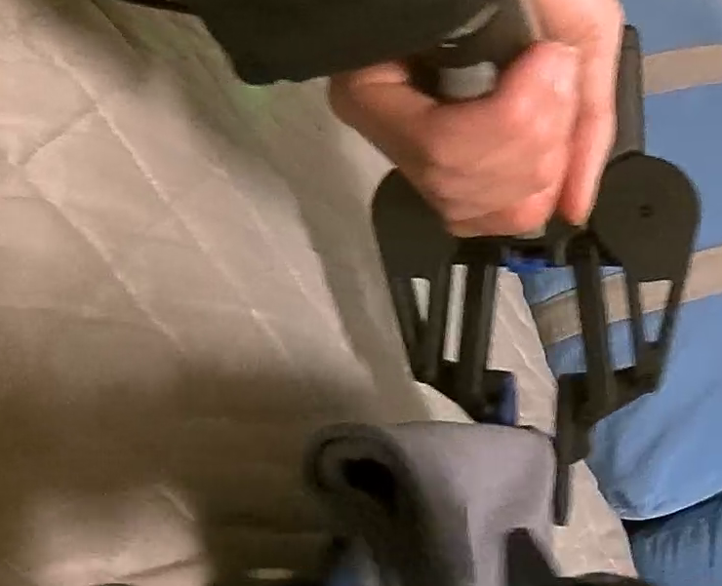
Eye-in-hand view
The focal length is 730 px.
Prompt: Tell me the distance from the viewpoint to the spot at [173, 160].
Response: The depth is 25.4cm.

Prompt: What depth would a depth sensor at the camera report for the spot at [363, 50]?
Response: The depth is 16.2cm.

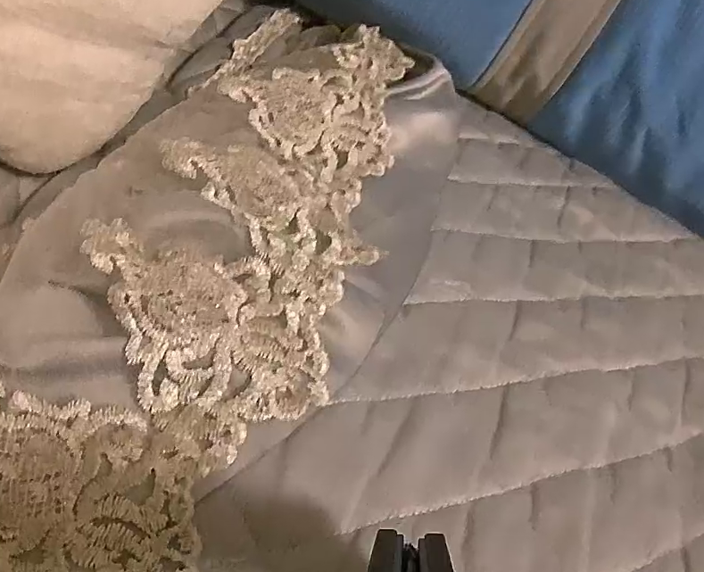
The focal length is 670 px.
Prompt: Tell me the distance from the viewpoint to the spot at [93, 128].
Response: The depth is 26.8cm.

Prompt: What depth would a depth sensor at the camera report for the spot at [387, 256]?
Response: The depth is 27.8cm.

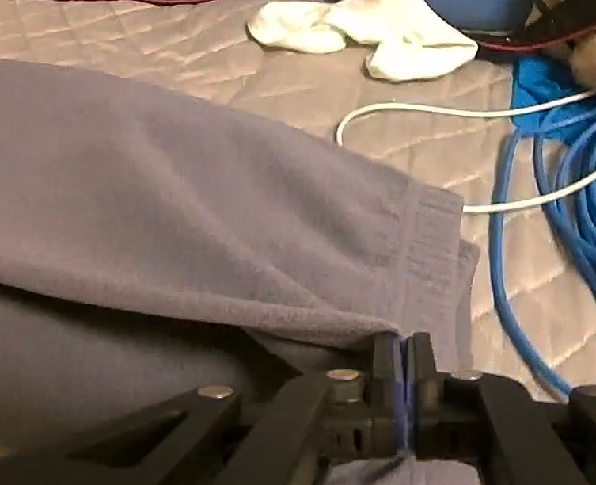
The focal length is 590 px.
Prompt: Tell me the distance from the viewpoint to the spot at [567, 55].
Response: The depth is 45.6cm.

Prompt: What depth would a depth sensor at the camera report for the spot at [468, 196]?
Response: The depth is 35.2cm.

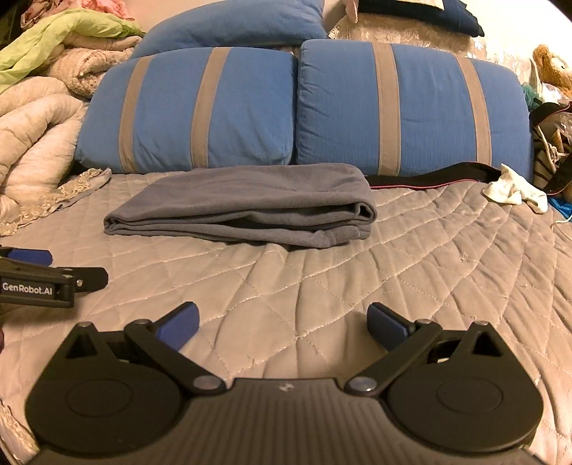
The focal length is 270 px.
Prompt: Tell me the distance from the viewpoint to the spot at [433, 249].
Response: The depth is 22.6cm.

Prompt: What depth would a depth sensor at the camera report for the spot at [309, 226]?
Response: The depth is 22.7cm.

